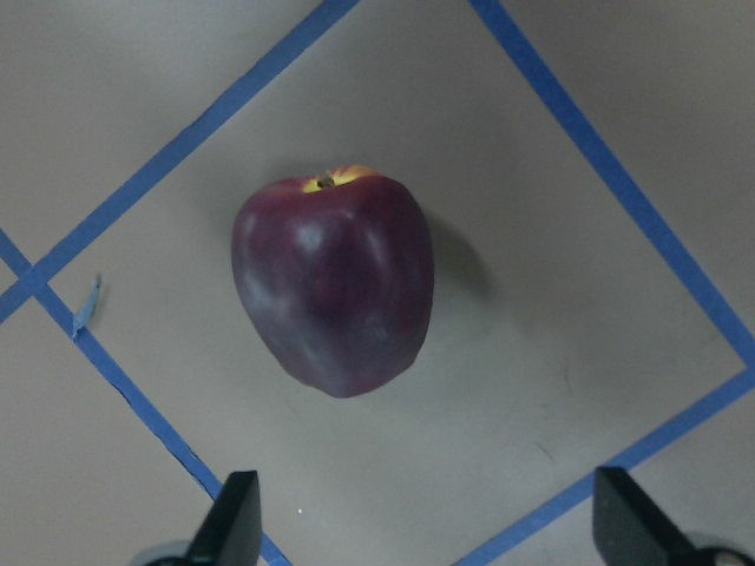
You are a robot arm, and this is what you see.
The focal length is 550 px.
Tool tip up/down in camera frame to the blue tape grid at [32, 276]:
up
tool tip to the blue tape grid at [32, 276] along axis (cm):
10.0
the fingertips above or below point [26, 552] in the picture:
above
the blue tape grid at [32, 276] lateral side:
left
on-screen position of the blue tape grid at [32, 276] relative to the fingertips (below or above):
above
